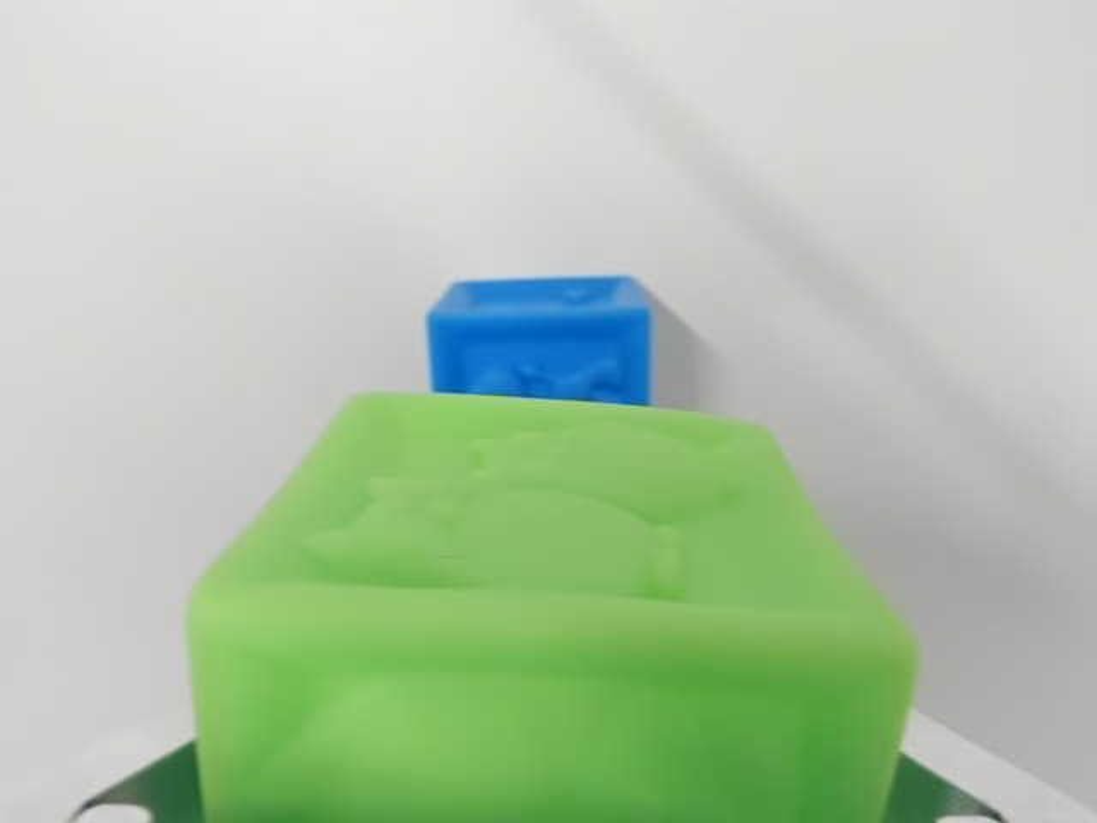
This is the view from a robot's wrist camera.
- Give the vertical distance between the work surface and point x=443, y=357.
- 53 mm.
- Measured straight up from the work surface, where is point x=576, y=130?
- 0 mm.
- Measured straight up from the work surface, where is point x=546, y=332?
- 52 mm.
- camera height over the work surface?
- 256 mm.
